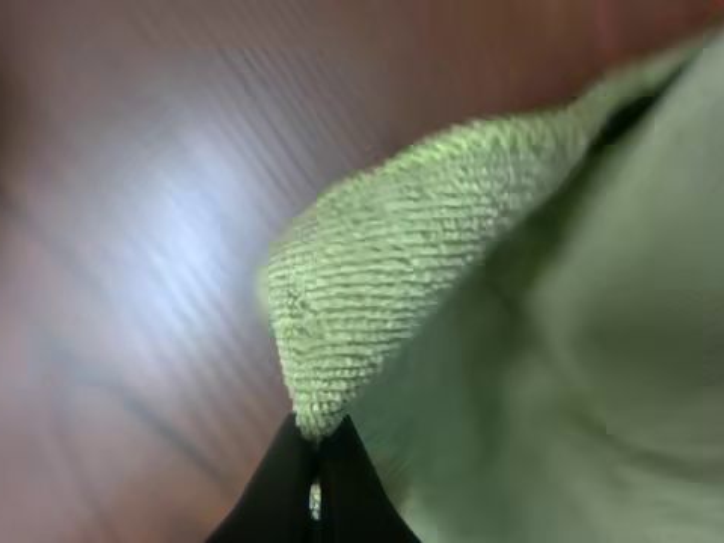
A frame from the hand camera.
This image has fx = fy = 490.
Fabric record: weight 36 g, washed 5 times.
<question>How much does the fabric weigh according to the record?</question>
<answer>36 g</answer>
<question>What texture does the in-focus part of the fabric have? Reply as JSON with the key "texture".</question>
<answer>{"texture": "ribbed"}</answer>
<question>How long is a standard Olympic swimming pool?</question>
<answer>50 metres</answer>
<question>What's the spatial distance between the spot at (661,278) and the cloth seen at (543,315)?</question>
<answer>Around 3.4 cm, point to point.</answer>
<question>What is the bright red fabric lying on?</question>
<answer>The fabric is green, on a brown surface.</answer>
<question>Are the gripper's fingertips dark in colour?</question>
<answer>Yes, the fingertips are black.</answer>
